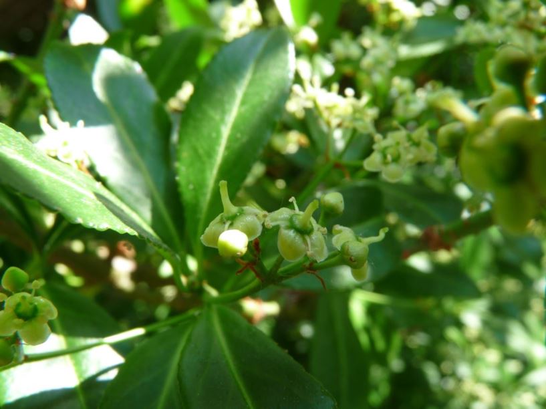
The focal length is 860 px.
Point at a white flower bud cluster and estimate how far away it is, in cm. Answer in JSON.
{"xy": [331, 104], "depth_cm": 16.7}
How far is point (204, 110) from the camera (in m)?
0.156
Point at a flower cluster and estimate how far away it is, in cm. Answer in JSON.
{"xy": [291, 234], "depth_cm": 12.3}
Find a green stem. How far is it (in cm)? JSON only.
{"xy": [324, 172], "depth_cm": 15.9}
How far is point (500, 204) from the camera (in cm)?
10.2
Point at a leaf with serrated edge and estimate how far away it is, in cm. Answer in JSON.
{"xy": [230, 121], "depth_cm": 15.6}
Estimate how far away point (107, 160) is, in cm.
15.2
